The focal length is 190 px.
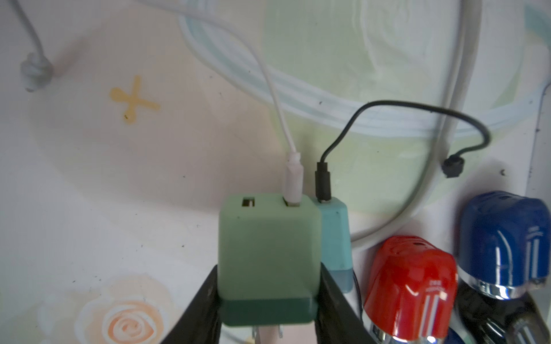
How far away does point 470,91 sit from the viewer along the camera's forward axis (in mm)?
139

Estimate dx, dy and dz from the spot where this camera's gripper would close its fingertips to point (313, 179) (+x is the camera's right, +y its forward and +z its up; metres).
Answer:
(0.029, 0.034, 0.042)

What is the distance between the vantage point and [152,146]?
0.360 ft

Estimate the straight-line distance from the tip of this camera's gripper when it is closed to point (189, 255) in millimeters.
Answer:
59

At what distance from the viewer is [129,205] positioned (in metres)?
0.113

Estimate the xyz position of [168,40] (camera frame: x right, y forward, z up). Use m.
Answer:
(-0.054, 0.103, 0.063)

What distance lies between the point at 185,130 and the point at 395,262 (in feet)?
0.508

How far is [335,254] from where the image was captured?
102 mm

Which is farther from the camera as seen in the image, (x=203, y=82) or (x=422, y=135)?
(x=422, y=135)

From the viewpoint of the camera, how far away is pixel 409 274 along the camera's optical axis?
0.122 m

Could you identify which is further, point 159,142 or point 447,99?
point 447,99

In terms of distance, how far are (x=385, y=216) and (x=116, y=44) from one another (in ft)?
0.639

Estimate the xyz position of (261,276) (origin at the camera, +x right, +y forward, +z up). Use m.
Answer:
(-0.003, 0.074, -0.040)

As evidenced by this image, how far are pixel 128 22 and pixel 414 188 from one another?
8.03 inches

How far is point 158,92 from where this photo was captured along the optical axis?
0.347ft

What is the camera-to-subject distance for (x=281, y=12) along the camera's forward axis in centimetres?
10.9

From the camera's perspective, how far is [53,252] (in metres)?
0.111

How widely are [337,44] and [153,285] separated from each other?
0.597ft

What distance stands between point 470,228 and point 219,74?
0.204m

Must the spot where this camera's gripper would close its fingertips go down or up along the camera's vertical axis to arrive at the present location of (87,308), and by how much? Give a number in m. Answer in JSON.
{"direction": "down", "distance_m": 0.032}

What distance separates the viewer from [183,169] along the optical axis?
0.376 feet

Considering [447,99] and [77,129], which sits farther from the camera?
[447,99]

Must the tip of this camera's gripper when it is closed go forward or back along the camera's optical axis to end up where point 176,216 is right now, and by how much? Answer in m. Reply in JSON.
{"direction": "forward", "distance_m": 0.023}

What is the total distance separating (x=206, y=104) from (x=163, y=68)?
0.027 metres

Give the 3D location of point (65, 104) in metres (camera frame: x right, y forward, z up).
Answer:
(-0.105, 0.100, 0.030)
